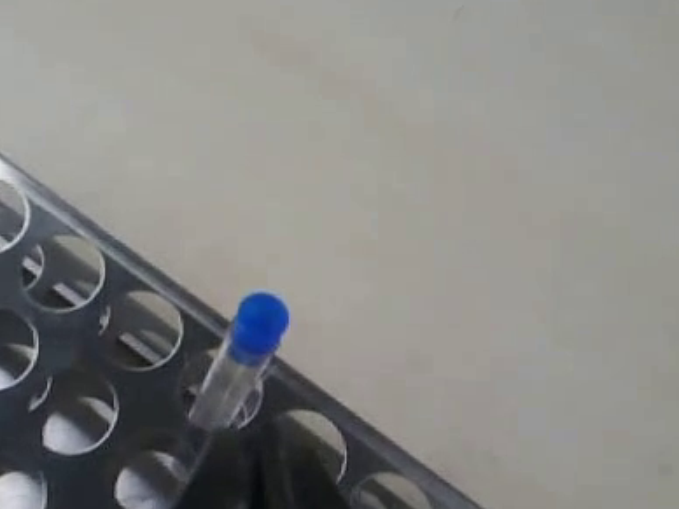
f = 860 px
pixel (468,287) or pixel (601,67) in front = pixel (468,287)
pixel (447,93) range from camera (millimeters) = 369
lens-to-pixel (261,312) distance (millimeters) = 189
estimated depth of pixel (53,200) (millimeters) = 227
